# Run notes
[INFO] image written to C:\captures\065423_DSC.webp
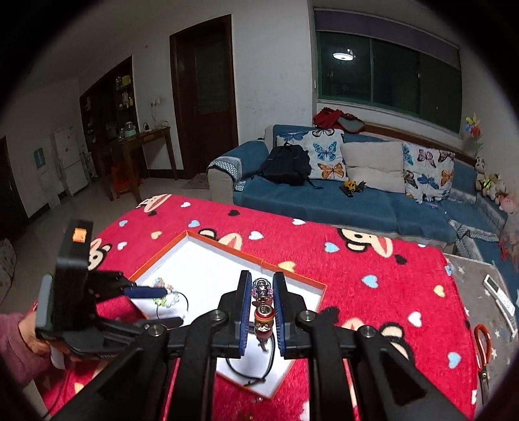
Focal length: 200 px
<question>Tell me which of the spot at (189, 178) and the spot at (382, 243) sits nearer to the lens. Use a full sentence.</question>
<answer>Between the spot at (189, 178) and the spot at (382, 243), the lens is nearest to the spot at (382, 243).</answer>
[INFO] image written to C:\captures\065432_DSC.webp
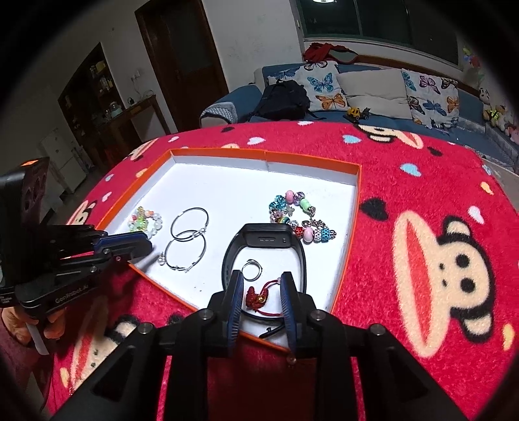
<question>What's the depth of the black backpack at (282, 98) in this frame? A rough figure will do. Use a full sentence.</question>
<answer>The z-distance from the camera to the black backpack at (282, 98) is 1.2 m.</answer>
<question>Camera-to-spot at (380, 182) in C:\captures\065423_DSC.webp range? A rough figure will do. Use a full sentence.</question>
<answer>Along the camera's viewing axis, the spot at (380, 182) in C:\captures\065423_DSC.webp is 1.4 m out.</answer>
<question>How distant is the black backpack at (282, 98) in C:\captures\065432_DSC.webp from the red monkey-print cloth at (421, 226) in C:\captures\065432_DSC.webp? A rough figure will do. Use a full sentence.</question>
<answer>The actual distance between the red monkey-print cloth at (421, 226) in C:\captures\065432_DSC.webp and the black backpack at (282, 98) in C:\captures\065432_DSC.webp is close to 1.3 m.</answer>
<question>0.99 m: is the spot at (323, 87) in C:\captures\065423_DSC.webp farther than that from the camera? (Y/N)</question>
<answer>Y</answer>
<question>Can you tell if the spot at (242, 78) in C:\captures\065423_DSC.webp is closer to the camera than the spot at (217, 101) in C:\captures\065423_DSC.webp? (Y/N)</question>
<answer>Y</answer>
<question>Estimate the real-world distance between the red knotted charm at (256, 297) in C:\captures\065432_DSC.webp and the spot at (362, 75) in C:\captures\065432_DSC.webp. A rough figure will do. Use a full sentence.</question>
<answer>The Euclidean distance from the red knotted charm at (256, 297) in C:\captures\065432_DSC.webp to the spot at (362, 75) in C:\captures\065432_DSC.webp measures 1.7 m.</answer>
